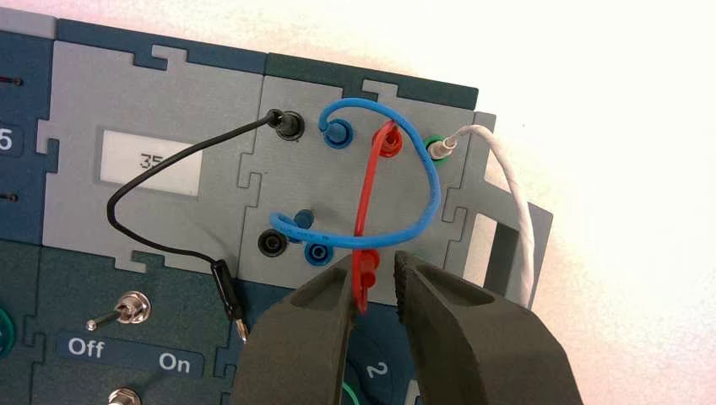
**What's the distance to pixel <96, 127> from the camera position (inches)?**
6.7 in

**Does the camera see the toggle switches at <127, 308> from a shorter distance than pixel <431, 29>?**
yep

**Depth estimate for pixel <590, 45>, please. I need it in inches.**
8.4 in

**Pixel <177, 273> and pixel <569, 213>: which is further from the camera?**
pixel <569, 213>

